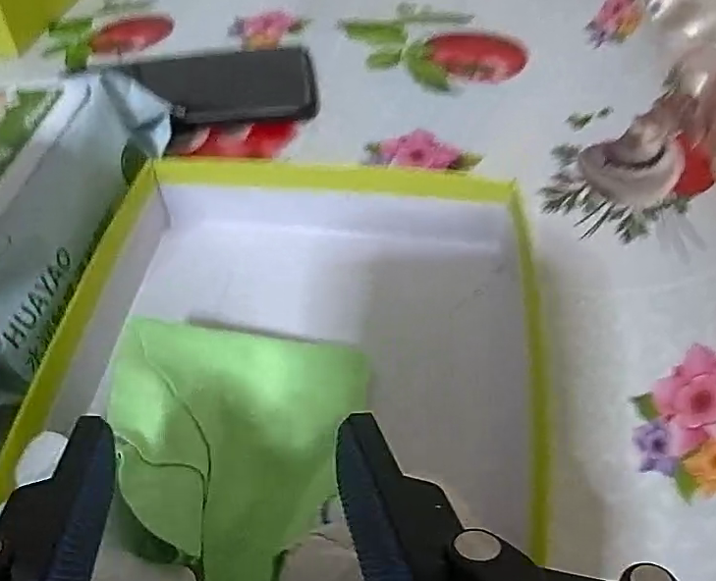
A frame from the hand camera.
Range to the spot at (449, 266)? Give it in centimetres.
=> 24.3 centimetres
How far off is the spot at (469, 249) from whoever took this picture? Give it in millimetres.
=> 247 millimetres
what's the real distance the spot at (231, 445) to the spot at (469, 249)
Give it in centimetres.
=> 13.0 centimetres
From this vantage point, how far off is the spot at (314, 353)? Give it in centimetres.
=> 19.5 centimetres
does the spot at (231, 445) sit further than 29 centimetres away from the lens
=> no
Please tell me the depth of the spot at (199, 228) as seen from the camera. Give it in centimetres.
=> 25.4 centimetres
